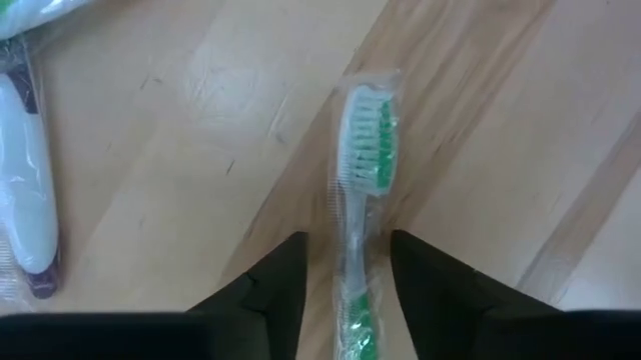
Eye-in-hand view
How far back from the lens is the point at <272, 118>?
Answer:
The distance between the lens and the point at <272, 118> is 0.095 meters.
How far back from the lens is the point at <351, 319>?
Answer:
The distance between the lens and the point at <351, 319> is 0.102 meters.
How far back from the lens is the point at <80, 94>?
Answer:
The distance between the lens and the point at <80, 94> is 0.094 meters.
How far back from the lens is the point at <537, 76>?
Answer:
The distance between the lens and the point at <537, 76> is 0.094 meters.
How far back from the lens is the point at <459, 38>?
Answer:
The distance between the lens and the point at <459, 38> is 0.093 meters.
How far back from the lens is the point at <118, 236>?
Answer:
The distance between the lens and the point at <118, 236> is 0.099 meters.
